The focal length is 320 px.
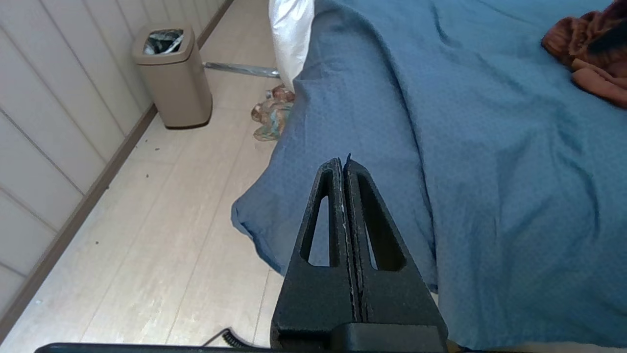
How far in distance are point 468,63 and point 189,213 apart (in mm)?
843

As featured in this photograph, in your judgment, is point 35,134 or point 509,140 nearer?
point 509,140

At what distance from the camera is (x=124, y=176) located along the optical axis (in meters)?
1.055

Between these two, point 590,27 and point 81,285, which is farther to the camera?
point 81,285

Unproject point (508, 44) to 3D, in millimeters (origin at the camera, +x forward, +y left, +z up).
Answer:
(440, -270, 191)

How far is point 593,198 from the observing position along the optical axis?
313 millimetres

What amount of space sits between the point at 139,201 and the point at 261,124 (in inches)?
19.46

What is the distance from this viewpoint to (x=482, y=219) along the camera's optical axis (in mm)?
321

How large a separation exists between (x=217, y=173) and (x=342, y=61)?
75.8cm

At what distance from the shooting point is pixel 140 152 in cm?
111.5

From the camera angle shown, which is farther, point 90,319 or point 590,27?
point 90,319

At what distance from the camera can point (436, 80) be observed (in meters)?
0.377

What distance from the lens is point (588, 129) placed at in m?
0.340

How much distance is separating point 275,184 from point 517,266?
0.280 m

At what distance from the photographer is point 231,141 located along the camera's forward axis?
45.46 inches

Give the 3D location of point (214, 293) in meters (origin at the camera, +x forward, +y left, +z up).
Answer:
(0.823, 0.259, -0.290)

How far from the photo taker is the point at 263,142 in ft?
3.781
